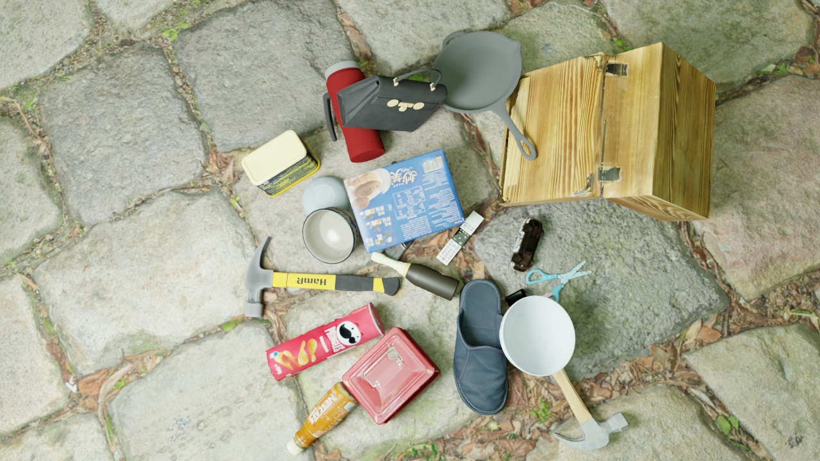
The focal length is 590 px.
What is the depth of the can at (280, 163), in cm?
122.1
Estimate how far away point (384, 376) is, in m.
1.101
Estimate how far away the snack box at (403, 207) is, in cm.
117.1
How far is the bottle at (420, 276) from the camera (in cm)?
118.9
